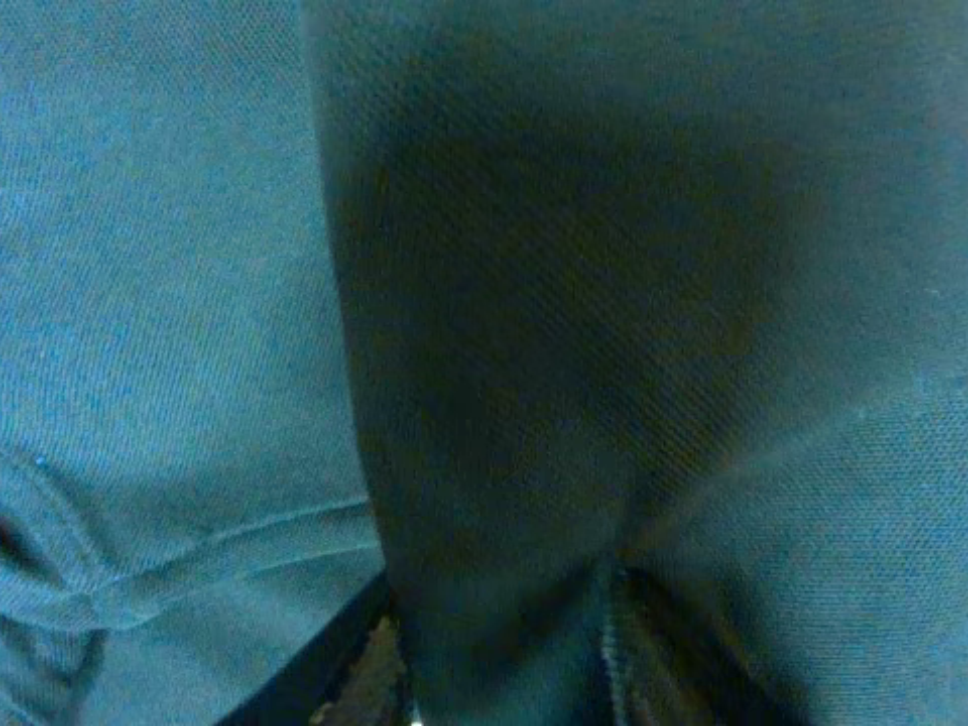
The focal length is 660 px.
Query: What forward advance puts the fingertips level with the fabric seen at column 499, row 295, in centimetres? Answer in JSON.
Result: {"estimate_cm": 1.5}
